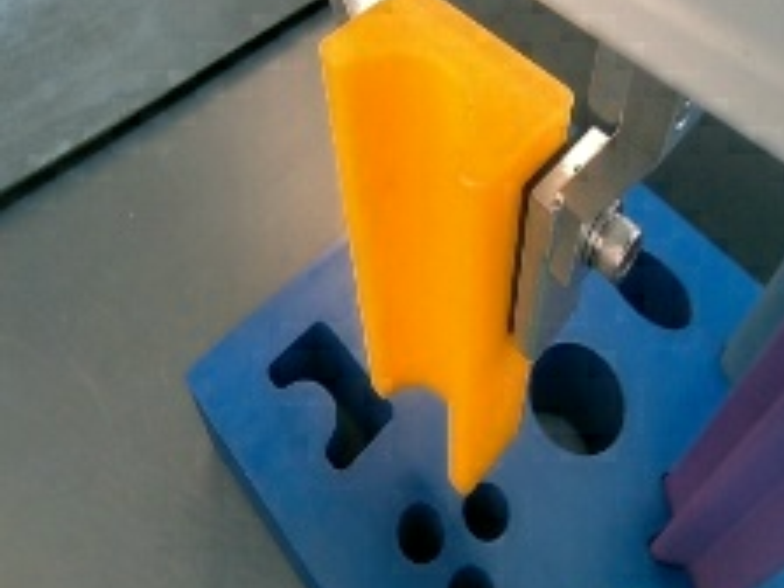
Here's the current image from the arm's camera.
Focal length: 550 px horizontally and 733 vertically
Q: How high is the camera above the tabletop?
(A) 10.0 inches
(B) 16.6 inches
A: A
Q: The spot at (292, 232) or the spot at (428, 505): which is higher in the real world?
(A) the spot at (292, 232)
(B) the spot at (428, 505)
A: B
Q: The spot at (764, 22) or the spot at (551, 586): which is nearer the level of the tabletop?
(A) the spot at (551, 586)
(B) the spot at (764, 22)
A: A
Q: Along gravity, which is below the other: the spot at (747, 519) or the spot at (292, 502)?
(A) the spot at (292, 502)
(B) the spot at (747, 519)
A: A
